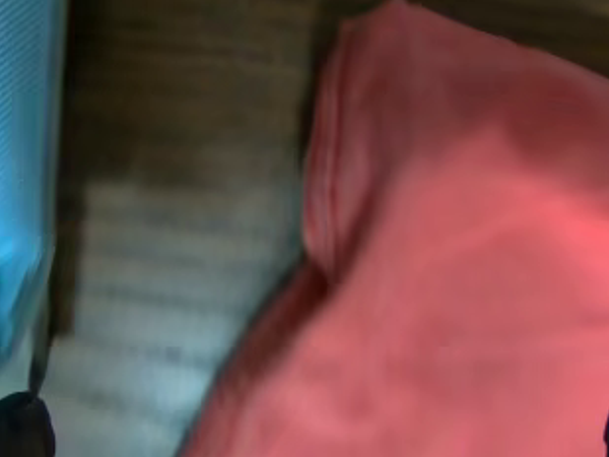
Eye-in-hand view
Question: Find the depth of point column 83, row 416.
Answer: That's 17.3 cm.

Question: Find the depth of point column 58, row 406.
Answer: That's 17.3 cm.

Question: Find the depth of point column 598, row 221.
Answer: That's 14.5 cm.

Question: Find the depth of point column 180, row 146.
Answer: That's 15.7 cm.

Question: Find the depth of point column 391, row 400.
Answer: That's 16.5 cm.

Question: Find the depth of point column 472, row 385.
Answer: That's 16.3 cm.

Question: In this picture, how far from the camera is point column 30, row 402?
Answer: That's 9.3 cm.

